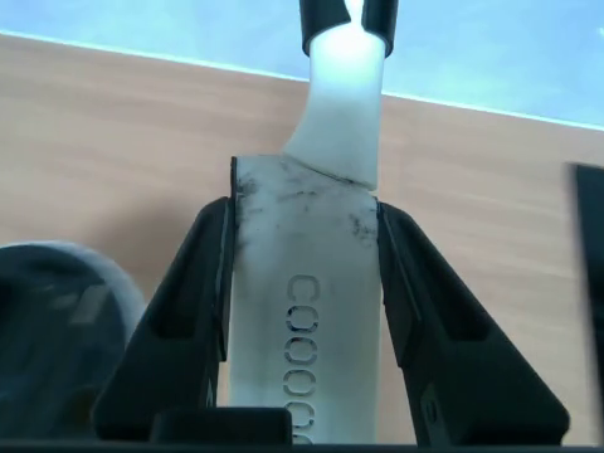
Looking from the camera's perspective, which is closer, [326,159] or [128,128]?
[326,159]

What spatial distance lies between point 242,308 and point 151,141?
1.728 feet

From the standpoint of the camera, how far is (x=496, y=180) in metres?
0.558

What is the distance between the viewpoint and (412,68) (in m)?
0.590

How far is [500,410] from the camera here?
69 millimetres

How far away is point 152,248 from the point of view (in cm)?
48.0

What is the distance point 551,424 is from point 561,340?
0.440m

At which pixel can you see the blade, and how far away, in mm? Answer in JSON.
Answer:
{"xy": [306, 296], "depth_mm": 122}

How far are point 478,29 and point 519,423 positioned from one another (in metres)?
0.570

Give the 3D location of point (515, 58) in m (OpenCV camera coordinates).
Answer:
(0.275, -0.218, 0.552)

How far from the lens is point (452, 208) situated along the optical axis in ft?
1.741

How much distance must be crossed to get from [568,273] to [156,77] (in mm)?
646

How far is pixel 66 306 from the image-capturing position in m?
0.222

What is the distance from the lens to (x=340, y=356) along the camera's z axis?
122 mm

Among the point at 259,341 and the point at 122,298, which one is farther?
the point at 122,298

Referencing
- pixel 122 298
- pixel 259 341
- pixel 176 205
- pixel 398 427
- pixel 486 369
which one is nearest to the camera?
pixel 486 369

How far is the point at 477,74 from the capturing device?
58.0cm

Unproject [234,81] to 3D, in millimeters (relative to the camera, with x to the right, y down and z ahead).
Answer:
(-110, -235, 661)
